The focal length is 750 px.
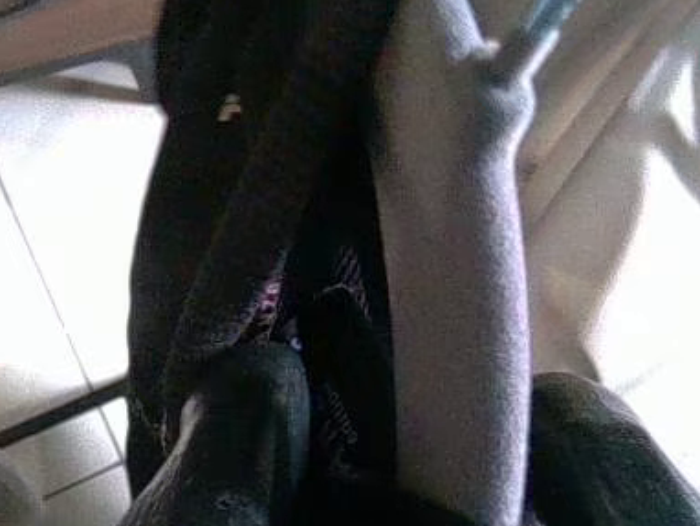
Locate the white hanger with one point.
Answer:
(455, 284)

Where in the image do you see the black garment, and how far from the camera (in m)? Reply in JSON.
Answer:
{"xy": [275, 176], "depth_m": 0.079}

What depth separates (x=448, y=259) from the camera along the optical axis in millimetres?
64

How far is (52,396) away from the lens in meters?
0.754

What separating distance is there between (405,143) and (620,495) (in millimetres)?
36

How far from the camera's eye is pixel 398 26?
0.216 ft

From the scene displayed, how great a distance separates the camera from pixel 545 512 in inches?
2.78

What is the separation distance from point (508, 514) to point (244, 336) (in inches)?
1.62

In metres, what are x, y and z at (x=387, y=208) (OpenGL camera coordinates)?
(0.003, 0.005, -0.069)

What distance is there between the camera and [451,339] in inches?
2.59

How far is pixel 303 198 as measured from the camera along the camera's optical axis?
0.081 m

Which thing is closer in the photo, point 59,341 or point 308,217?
point 308,217

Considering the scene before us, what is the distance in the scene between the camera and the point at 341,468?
84mm

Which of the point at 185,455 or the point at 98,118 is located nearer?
the point at 185,455

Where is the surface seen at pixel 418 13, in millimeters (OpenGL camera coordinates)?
(6, 21, -64)

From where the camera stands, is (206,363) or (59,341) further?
(59,341)

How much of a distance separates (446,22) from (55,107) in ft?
2.909

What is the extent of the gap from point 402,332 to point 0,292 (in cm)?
79.5

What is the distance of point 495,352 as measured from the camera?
2.54 inches
